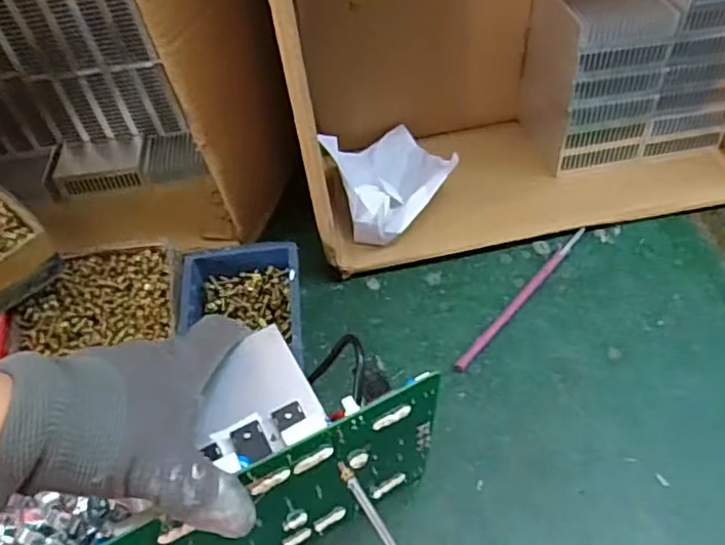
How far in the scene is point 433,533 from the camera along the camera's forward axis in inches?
16.83

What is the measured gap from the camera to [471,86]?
2.103 ft

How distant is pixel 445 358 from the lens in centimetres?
51.4

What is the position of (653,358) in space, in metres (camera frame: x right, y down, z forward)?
(0.227, 0.067, 0.494)

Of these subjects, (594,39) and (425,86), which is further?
(425,86)

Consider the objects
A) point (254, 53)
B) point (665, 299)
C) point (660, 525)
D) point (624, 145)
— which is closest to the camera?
point (660, 525)

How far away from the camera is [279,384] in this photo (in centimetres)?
34.8

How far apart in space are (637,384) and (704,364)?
0.182 ft

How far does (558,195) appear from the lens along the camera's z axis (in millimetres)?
599

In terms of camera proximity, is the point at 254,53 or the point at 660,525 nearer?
the point at 660,525

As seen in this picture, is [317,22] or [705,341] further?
[317,22]

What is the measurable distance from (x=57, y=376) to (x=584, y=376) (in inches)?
14.75

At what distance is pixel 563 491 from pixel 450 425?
9.0 centimetres

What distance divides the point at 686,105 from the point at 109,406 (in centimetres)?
56.4

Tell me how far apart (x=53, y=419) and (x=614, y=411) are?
1.250 ft

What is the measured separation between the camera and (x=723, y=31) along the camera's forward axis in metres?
0.540

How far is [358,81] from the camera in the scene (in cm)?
61.5

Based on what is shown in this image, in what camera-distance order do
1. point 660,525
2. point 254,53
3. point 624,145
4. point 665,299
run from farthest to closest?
point 624,145, point 665,299, point 254,53, point 660,525

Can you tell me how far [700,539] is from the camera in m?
0.413

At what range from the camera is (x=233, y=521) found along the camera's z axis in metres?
0.280

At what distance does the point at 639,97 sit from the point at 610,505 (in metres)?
0.352

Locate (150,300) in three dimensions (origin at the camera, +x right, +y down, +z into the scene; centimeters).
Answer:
(-17.8, 2.4, 53.2)

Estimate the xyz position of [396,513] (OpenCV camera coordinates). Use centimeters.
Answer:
(2.4, 16.5, 43.6)
